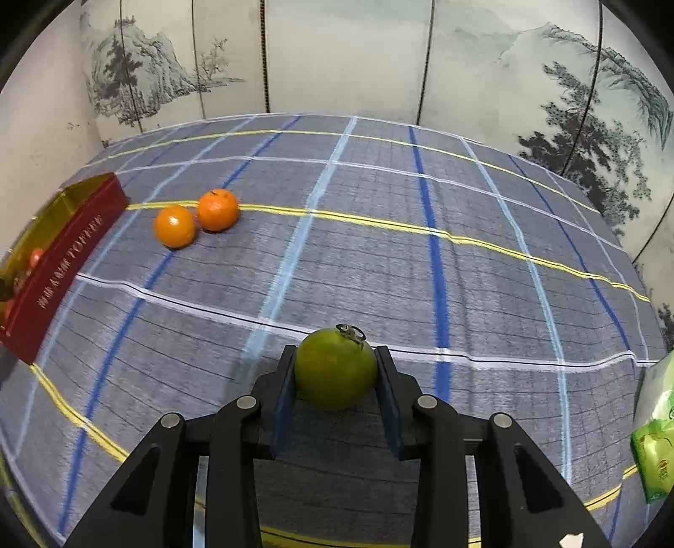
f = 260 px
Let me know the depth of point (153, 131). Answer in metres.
The camera is 0.466 m from point (153, 131).
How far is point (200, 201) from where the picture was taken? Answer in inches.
I'd estimate 7.2 in.
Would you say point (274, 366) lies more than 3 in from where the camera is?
yes
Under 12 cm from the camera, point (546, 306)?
no
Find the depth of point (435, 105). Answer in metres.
Somewhere near 0.590 m.
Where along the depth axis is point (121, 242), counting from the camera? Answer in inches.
Estimated at 7.6 in.
